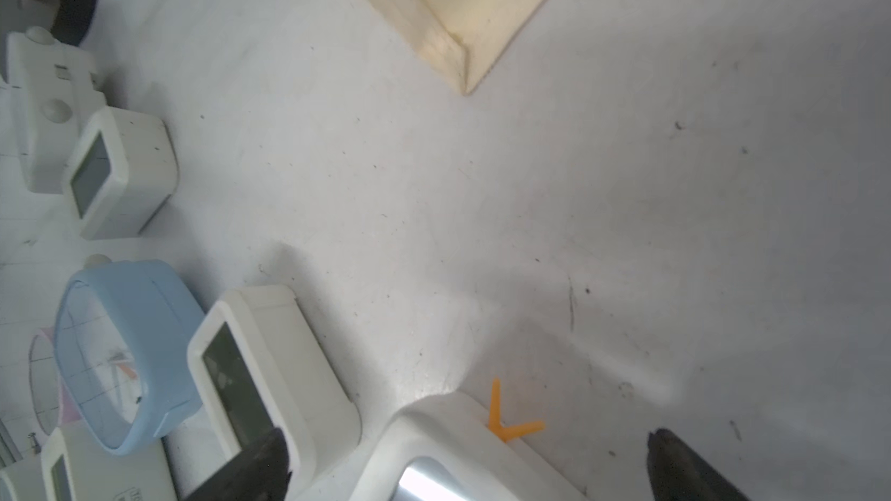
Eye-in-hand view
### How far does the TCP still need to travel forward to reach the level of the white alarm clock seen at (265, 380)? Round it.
about 5 cm

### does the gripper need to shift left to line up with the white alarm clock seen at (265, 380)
yes

